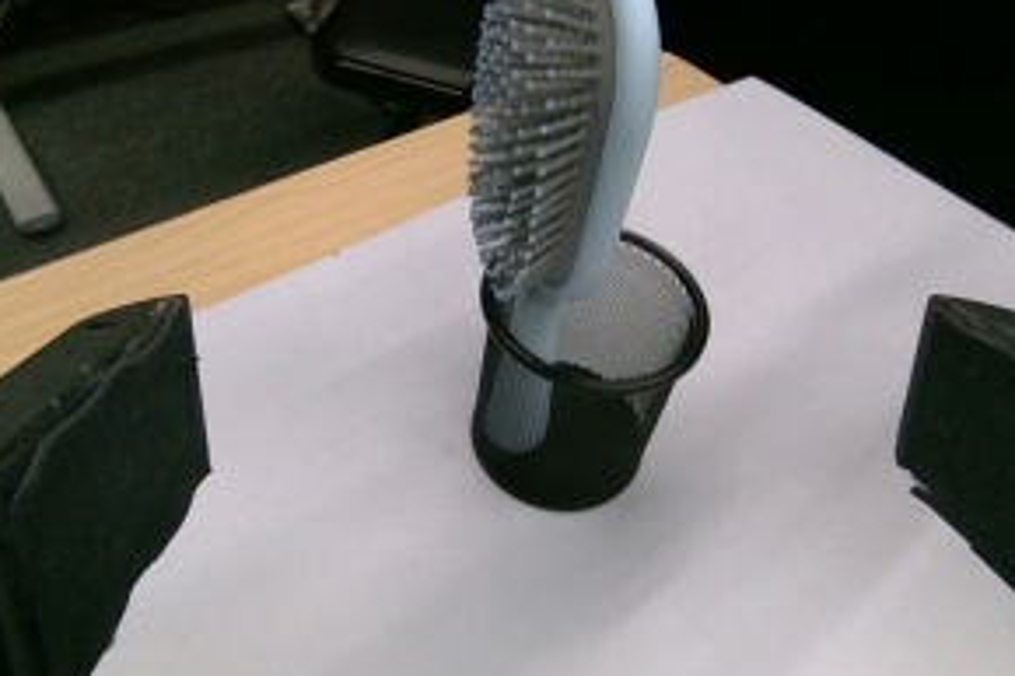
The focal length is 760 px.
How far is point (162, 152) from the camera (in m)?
1.484
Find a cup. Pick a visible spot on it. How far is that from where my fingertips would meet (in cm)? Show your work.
Where the fingertips would meet: at (570, 339), depth ≈ 11.2 cm
Cup: at (635, 330), depth ≈ 34.8 cm
Ahead = object depth - fingertip depth = 34.8 - 11.2 = 23.6 cm
Right of the fingertips ≈ 5.1 cm
Down from the fingertips ≈ 0.0 cm
Total distance = sqrt(ahead^2 + right^2 + down^2) = sqrt(23.6^2 + 5.1^2 + 0.0^2) = 24.1 cm
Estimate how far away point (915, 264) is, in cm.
48.8
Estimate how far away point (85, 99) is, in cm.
156.9
